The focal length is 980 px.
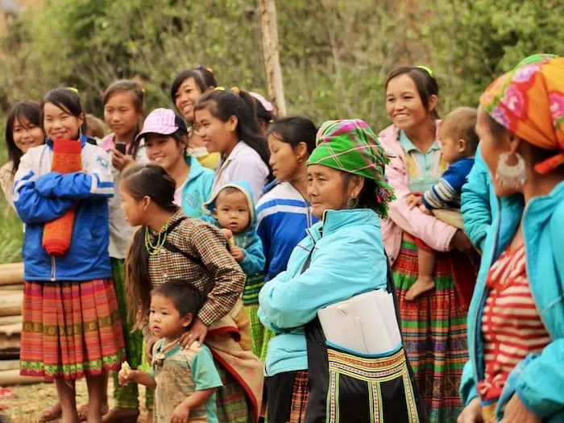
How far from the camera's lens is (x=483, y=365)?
9.13 ft

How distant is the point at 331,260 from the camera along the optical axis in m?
3.79

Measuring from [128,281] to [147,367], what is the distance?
0.49 metres

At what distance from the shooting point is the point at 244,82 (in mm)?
14000

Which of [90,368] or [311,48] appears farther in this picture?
[311,48]

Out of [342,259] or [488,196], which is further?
[488,196]

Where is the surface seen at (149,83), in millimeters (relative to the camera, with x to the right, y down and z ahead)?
(-2109, -2039, 15594)

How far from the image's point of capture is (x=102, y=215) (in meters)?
6.21

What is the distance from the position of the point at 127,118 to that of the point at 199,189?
0.91m

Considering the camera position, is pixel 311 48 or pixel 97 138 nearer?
pixel 97 138

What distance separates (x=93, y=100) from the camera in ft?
53.9

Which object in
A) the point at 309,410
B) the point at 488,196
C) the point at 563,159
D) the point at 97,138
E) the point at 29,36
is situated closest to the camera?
the point at 563,159

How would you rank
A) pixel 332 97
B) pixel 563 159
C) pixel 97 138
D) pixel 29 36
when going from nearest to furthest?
pixel 563 159 → pixel 97 138 → pixel 332 97 → pixel 29 36

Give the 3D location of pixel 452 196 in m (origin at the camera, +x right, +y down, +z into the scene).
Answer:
(0.92, -0.08, 5.30)

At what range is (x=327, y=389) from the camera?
3758 millimetres

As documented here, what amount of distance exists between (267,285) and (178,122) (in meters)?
2.24

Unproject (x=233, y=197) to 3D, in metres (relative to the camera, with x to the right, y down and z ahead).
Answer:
(-0.27, -0.07, 5.35)

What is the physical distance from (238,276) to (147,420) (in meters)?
1.88

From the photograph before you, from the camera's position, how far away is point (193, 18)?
1507 centimetres

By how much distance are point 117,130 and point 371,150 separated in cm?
296

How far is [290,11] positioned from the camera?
50.0 ft

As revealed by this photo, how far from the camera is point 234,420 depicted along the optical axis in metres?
5.03

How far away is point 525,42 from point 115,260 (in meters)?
7.83
